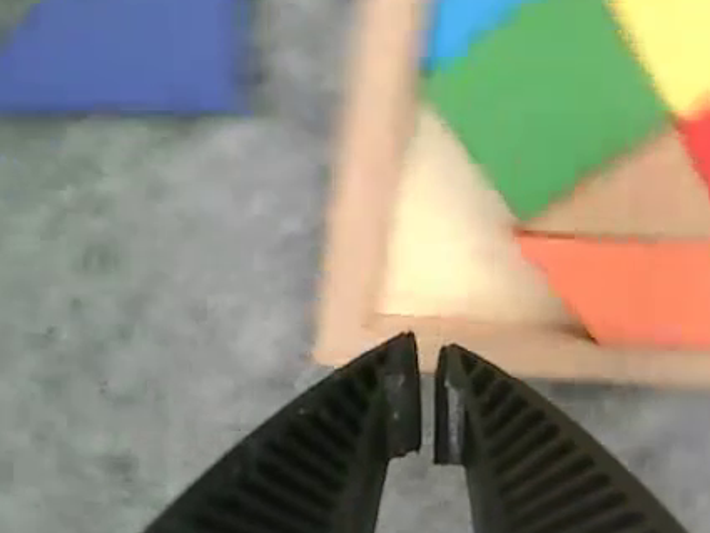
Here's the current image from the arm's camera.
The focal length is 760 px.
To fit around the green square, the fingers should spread 3.7 cm.
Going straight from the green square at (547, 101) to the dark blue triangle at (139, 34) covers 7.6 cm.
